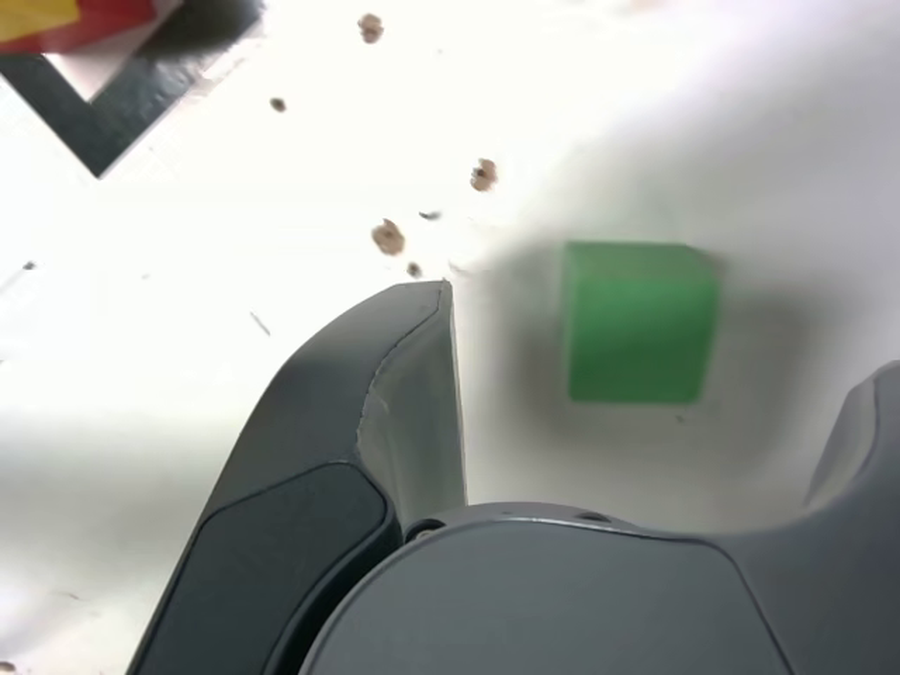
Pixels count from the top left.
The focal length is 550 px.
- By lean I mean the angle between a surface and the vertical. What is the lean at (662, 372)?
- Around 87°.
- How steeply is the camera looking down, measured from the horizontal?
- Around 63°.
